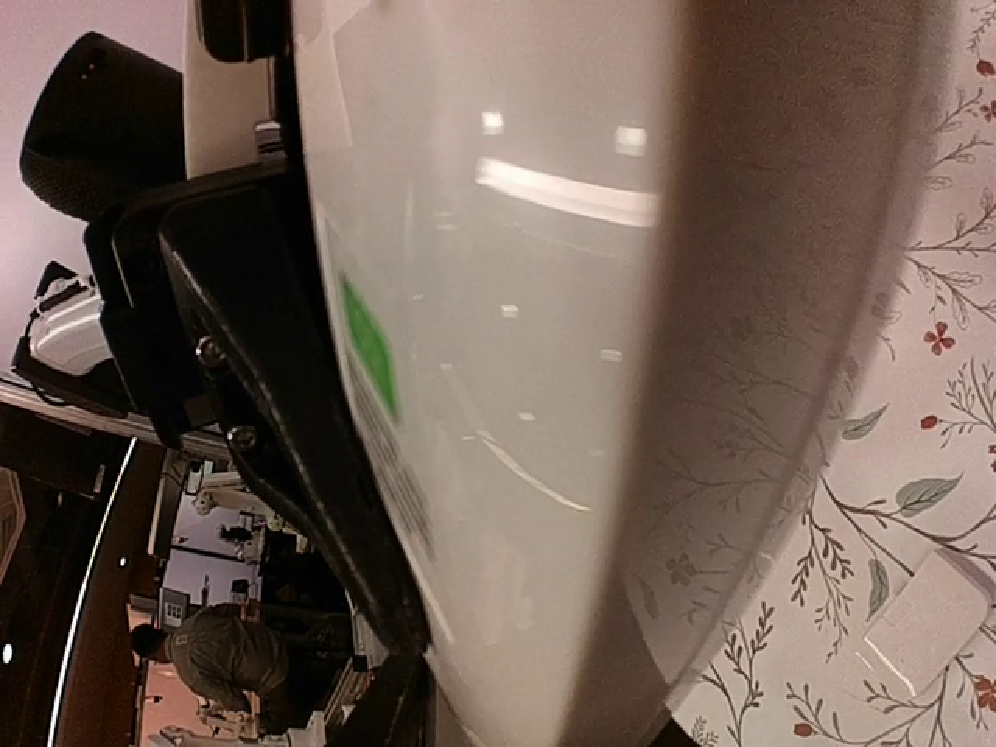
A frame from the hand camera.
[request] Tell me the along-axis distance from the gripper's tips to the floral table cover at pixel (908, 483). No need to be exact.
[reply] roughly 8 centimeters
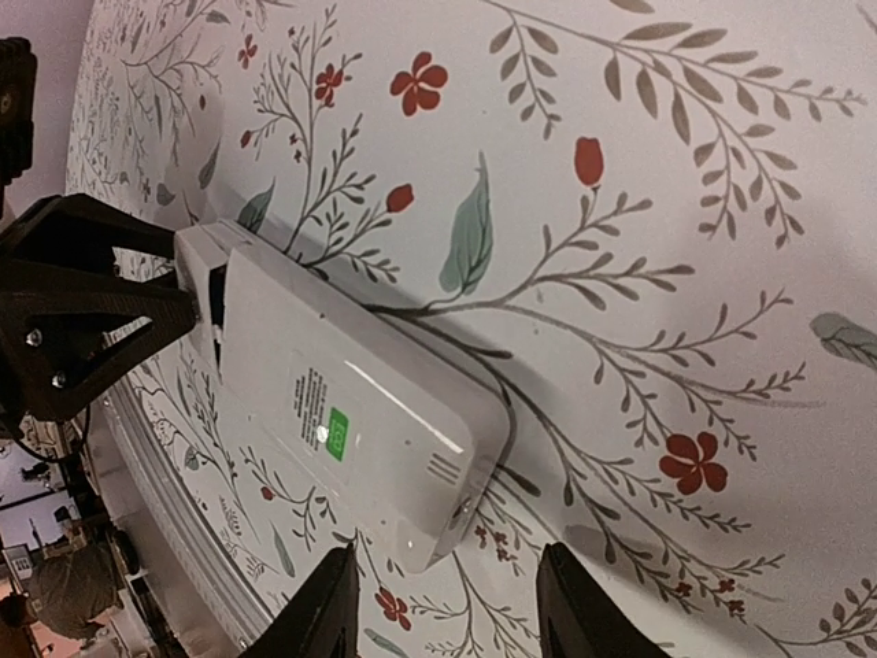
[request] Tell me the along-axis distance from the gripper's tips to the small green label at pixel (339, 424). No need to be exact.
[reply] roughly 3 centimeters
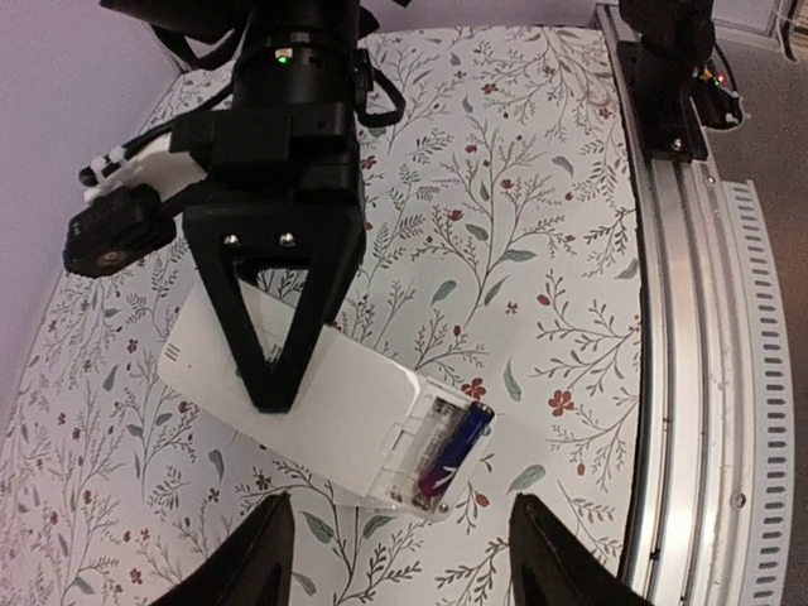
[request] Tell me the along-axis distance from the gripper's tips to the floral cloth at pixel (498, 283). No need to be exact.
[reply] roughly 24 centimeters
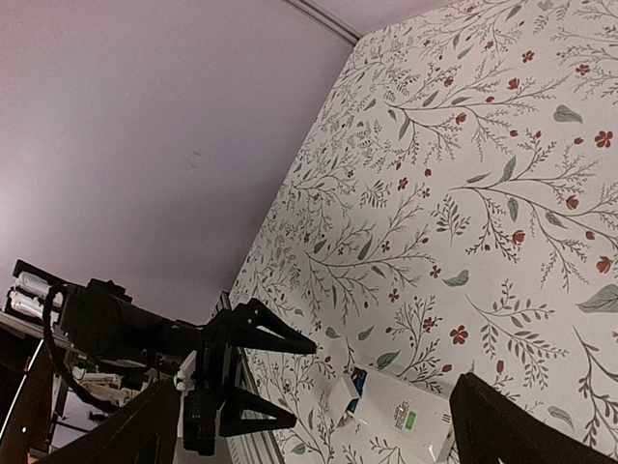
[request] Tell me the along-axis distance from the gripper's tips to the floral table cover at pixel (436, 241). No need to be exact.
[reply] roughly 21 centimeters
